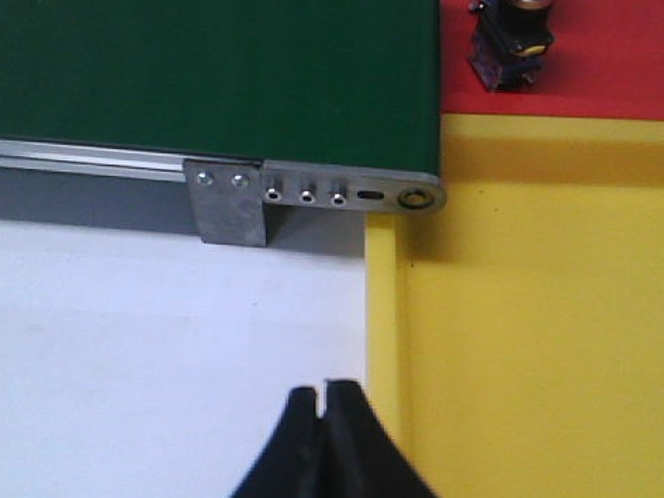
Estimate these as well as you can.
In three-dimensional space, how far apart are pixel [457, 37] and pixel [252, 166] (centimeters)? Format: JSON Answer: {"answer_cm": 19.9}
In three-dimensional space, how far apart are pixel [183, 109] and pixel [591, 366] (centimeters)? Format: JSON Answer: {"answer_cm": 22.2}
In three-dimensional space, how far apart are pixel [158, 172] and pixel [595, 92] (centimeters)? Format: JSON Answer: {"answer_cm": 26.2}
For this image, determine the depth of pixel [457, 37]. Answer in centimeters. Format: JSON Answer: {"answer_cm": 43.0}
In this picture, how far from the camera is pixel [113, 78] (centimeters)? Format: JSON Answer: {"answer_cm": 31.3}
